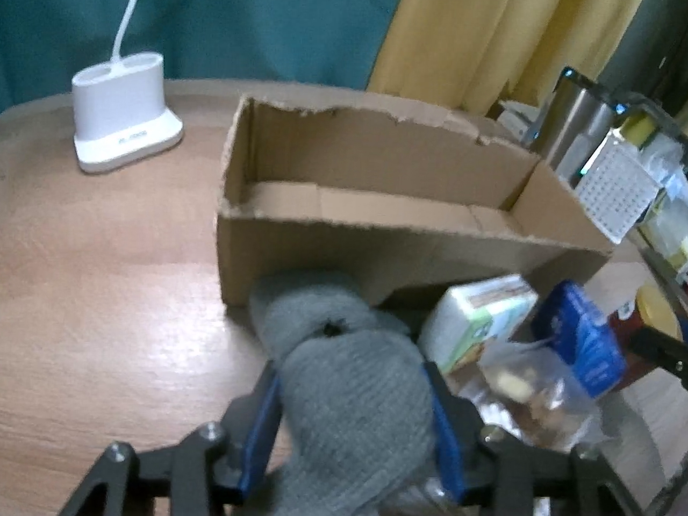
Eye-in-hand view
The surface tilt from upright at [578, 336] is 0°.
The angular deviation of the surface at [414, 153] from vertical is 3°.
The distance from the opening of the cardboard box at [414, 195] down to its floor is 65 mm.
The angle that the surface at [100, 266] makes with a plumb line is 90°.
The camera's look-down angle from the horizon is 45°.
